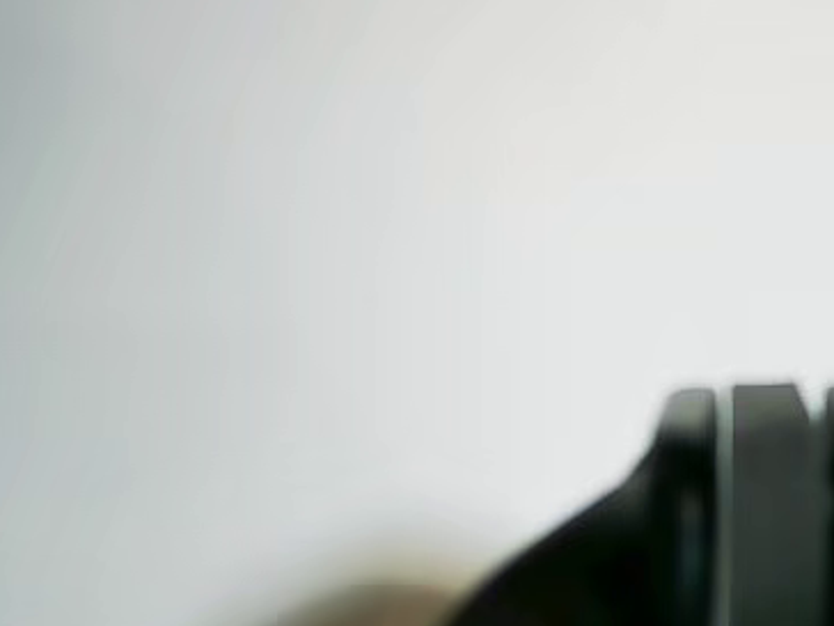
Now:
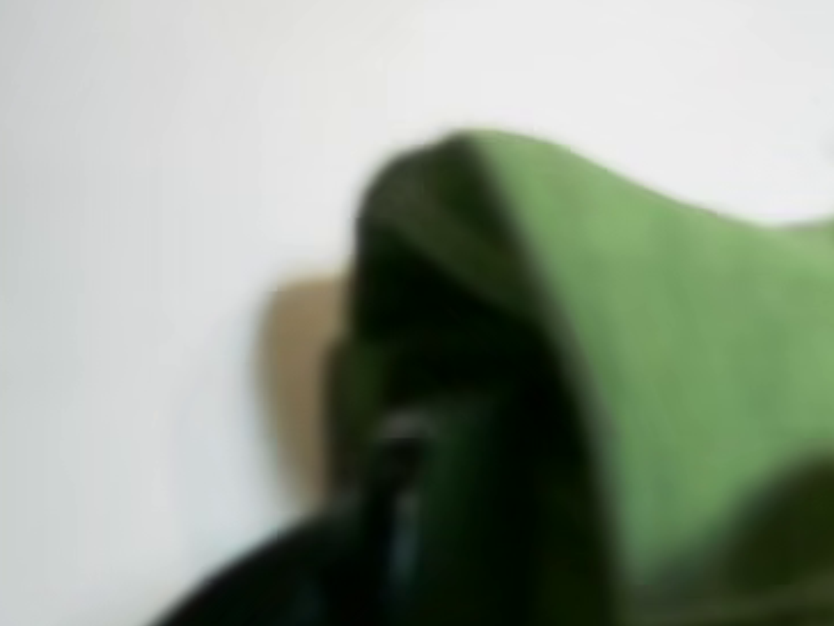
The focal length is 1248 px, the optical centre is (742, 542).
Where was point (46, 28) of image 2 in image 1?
[705, 51]
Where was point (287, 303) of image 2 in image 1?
out of view
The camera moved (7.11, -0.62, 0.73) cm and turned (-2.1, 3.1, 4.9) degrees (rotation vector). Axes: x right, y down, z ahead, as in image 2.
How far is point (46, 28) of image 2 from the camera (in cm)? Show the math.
Match in image 1: (705, 51)
Lens distortion: small
With the camera's turn undone = (705, 51) rotated by (2.1, -3.1, -4.9) degrees = (592, 3)
Parallax in x = 592 - 46 = 546 px
Pixels from centre = 592 - 742 = -150 px
Depth = (focal length × move right - pixels from centre × move ahead) / parallax = (1248 × 7.11 - (-150) × 0.73) / 546 = (8873.28 - (-109.5)) / 546 = 8982.78 / 546 = 16.5 cm
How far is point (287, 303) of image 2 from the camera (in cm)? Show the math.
Match in image 1: out of view, so can't triangulate
Depth by eye ≈ 16.5 cm
